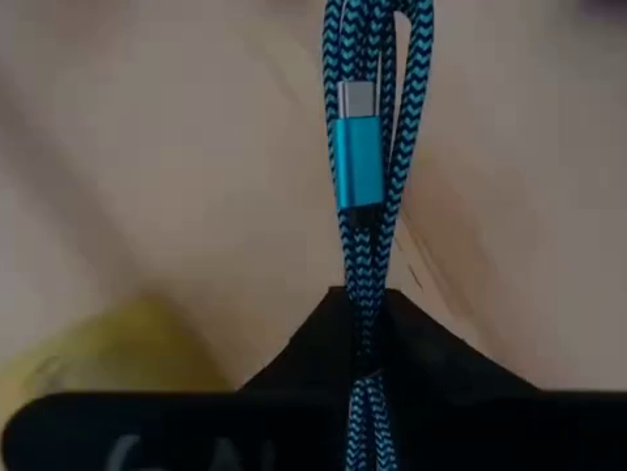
A string stretched from pixel <76, 59> to pixel <196, 97> would measure 5.2 centimetres.
Pixel <255, 275> lies at roughly 18.3 centimetres from the camera.
In this image, the depth of pixel <76, 59> is roughly 17.4 centimetres.
Measured from the camera, pixel <196, 97> is 17.0 centimetres away.
From the lens, pixel <335, 385> is about 6.0 centimetres away.
The real-world distance between pixel <1, 185> and pixel <160, 224> is approximately 7.5 centimetres.
Going straight from pixel <335, 385> to pixel <255, 275> covers 12.6 centimetres.
